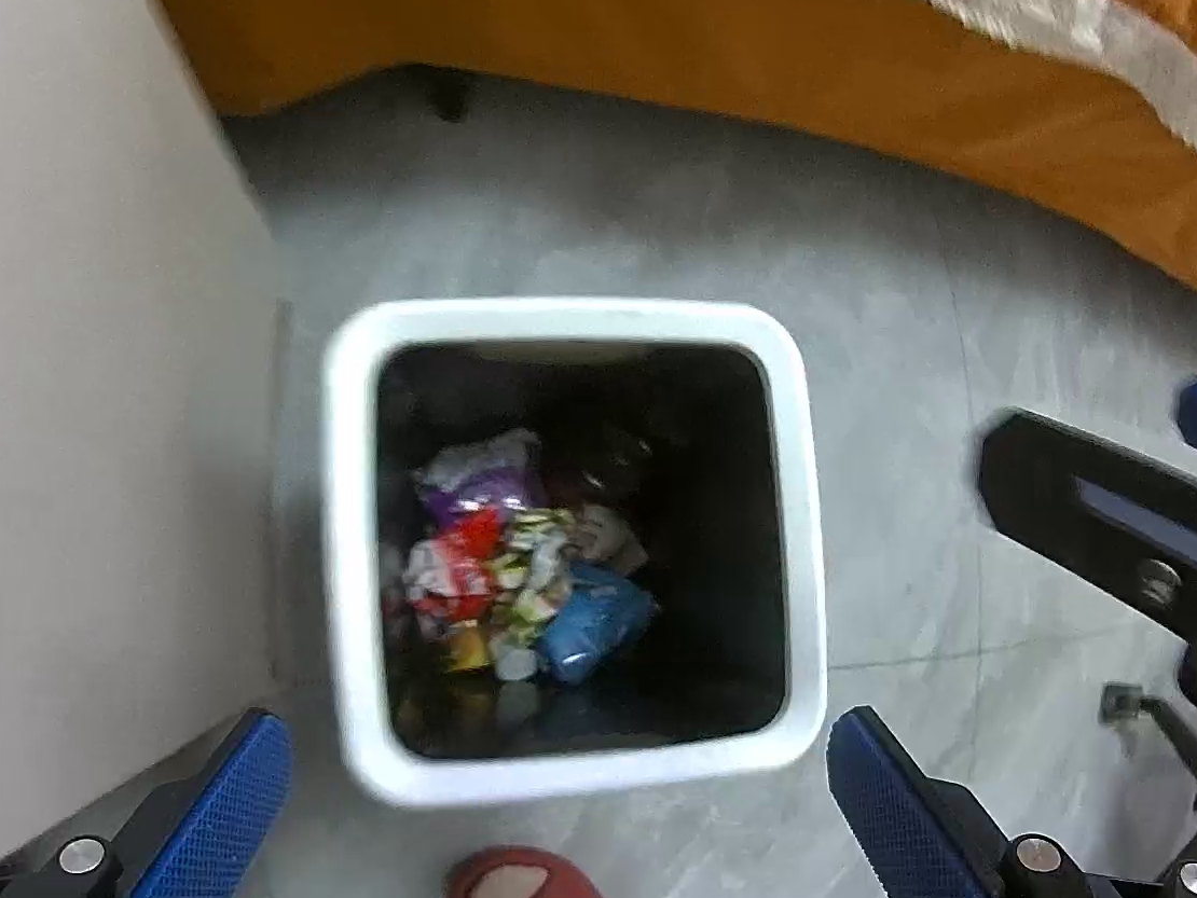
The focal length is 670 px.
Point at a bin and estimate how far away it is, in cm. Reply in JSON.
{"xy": [721, 690], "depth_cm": 35.2}
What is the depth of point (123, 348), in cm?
22.8
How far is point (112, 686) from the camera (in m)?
0.22
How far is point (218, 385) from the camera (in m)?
0.35
